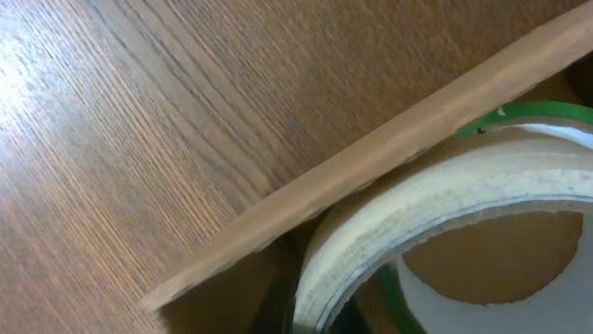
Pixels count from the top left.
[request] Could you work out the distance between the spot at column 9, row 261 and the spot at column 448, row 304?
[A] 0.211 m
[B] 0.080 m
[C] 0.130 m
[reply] [A] 0.211 m
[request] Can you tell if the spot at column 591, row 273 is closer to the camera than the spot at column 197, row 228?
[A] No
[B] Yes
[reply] [B] Yes
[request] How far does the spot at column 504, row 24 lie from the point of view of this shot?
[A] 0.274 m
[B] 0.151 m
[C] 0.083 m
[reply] [B] 0.151 m
